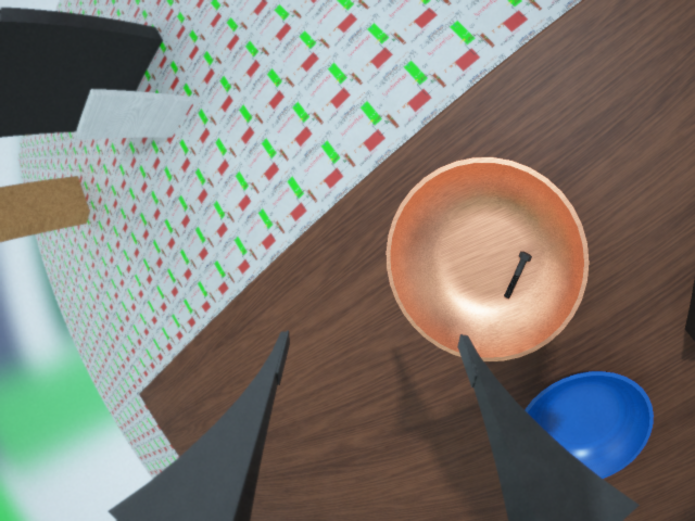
Judging from the image, how far is the spot at (312, 112) from the bolt @ (517, 272)? Measure in mm. Just the number.

1144

Judging from the image, how far is the spot at (279, 495) from the bowl @ (478, 257)? Measure in mm. Just the number.

437

Judging from the image, how far is the spot at (596, 2) from the spot at (270, 436)? Measure in mm. Just the number.

534

Judging from the image, how far is the spot at (115, 150) from the spot at (356, 116)? Measure in mm. Just the number.

1742

Say the depth of the bolt @ (517, 272). Measure in mm. Just the number.

222

Give me the depth of the bowl @ (478, 257). Measure in mm. Just the number.

240

Find the depth of the spot at (40, 64). Measure in mm. Just the number.

1090

What's the depth of the spot at (356, 116) in this frame? Measure in mm. Just the number.

1131

